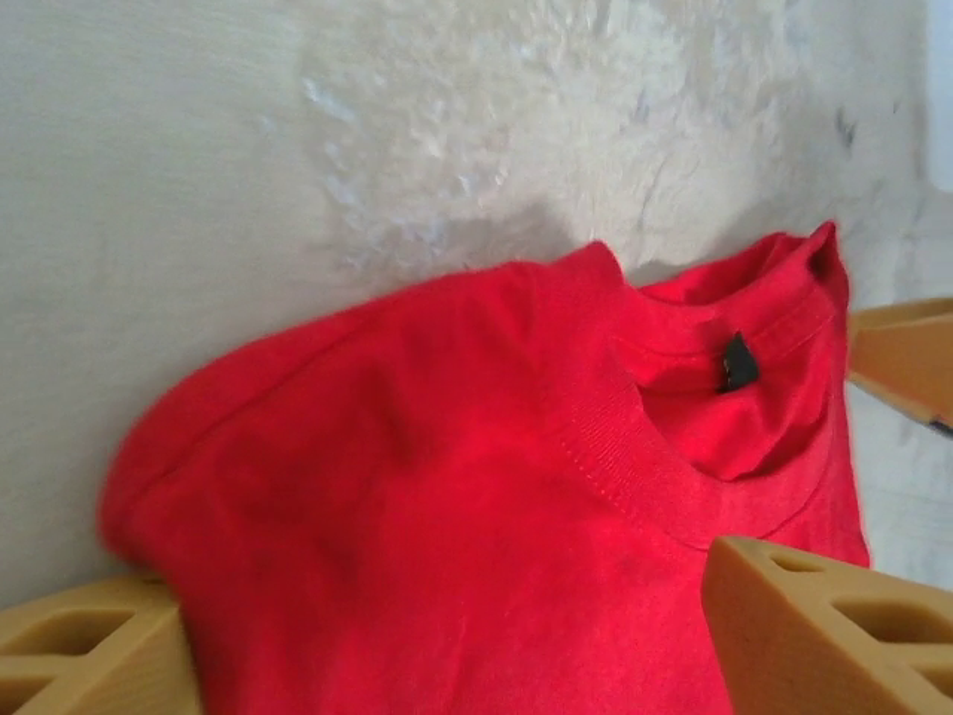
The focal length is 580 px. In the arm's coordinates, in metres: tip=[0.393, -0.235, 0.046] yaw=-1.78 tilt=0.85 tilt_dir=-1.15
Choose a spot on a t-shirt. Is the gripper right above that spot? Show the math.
T-shirt: at (448, 495)
Going straight down, the gripper lands at: (429, 547)
Gap right in the picture ≈ 0.006 m
Gap up in the picture ≈ 0.009 m
Picture right, in the arm's axes = (cos(yaw), sin(yaw)) = (cos(-1.78), sin(-1.78)) = (-0.208, -0.978)
Picture up, in the arm's axes = (-sin(yaw), cos(yaw)) = (0.978, -0.208)
Move = gap right * picture right + gap up * picture up = 0.006 * (-0.208, -0.978) + 0.009 * (0.978, -0.208) = (0.008, -0.008) m
New position = tip + move = (0.393, -0.235) + (0.008, -0.008) = (0.401, -0.243) m
Distance to move = sqrt(0.008^2 + (-0.008)^2) = 0.011 m
Lined up (within 0.02 m)? 0.011 < 0.02, so yes
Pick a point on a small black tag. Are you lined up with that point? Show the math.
Small black tag: at (739, 364)
Going straight down, the gripper lands at: (429, 547)
Gap right in the picture ≈ 0.117 m
Gap up in the picture ≈ 0.032 m
Picture right, in the arm's axes = (cos(yaw), sin(yaw)) = (cos(-1.78), sin(-1.78)) = (-0.208, -0.978)
Picture up, in the arm's axes = (-sin(yaw), cos(yaw)) = (0.978, -0.208)
Move = gap right * picture right + gap up * picture up = 0.117 * (-0.208, -0.978) + 0.032 * (0.978, -0.208) = (0.007, -0.121) m
New position = tip + move = (0.393, -0.235) + (0.007, -0.121) = (0.400, -0.356) m
Distance to move = sqrt(0.007^2 + (-0.121)^2) = 0.121 m
Lined up (within 0.02 m)? 0.121 >= 0.02, so no
